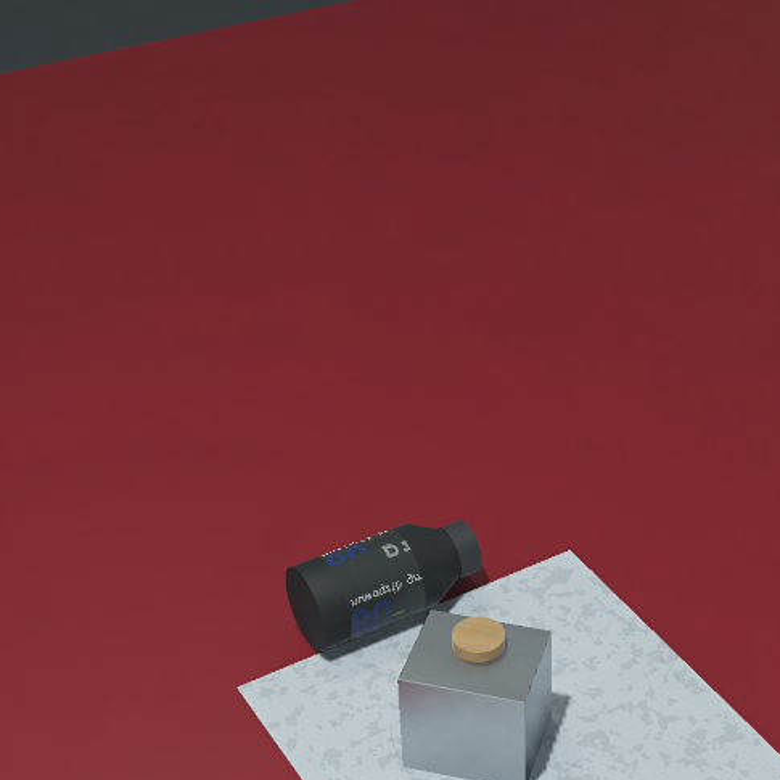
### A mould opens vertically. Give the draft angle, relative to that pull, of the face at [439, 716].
0°

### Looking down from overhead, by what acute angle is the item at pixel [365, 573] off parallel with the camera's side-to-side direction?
28°

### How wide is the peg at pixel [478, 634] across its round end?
26mm

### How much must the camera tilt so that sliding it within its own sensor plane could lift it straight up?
34°

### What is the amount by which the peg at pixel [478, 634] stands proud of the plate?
6mm

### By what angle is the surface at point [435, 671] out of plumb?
90°

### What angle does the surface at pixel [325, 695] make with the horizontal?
0°

